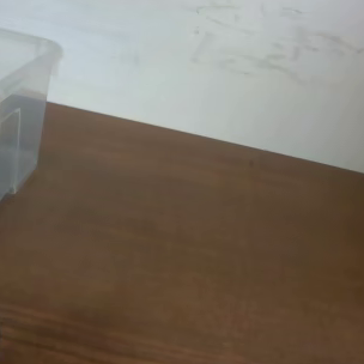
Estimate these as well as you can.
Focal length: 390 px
Between point (286, 297) and point (65, 149), the one more in the foreground is point (286, 297).
The estimated distance from point (286, 297) to point (226, 207) is 13.8 centimeters.
Relative to the camera, point (77, 97) sits at a depth of 61.2 centimeters.
A string stretched from point (106, 265) to point (77, 97) would measure 35.5 centimeters.
Along the camera's viewing axis, point (291, 156) is 64.4 centimeters out.
The actual distance between point (65, 149) and point (291, 156) is close to 36.3 centimeters.
Judging by eye, point (106, 265) is 34.0 centimeters from the camera.
The range from the camera to point (226, 207) is 46.5 centimeters.
